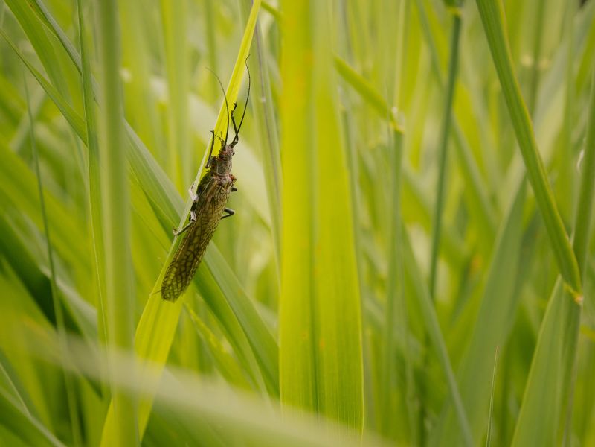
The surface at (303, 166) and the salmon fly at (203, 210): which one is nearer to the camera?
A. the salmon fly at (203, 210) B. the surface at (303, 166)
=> B. the surface at (303, 166)
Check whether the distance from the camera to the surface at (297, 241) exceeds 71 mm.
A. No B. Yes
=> B. Yes
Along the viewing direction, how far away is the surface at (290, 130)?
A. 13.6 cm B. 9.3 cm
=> B. 9.3 cm
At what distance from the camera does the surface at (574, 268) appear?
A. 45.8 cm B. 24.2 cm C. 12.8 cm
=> C. 12.8 cm
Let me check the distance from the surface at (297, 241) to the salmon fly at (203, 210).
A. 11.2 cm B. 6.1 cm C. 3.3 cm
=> B. 6.1 cm
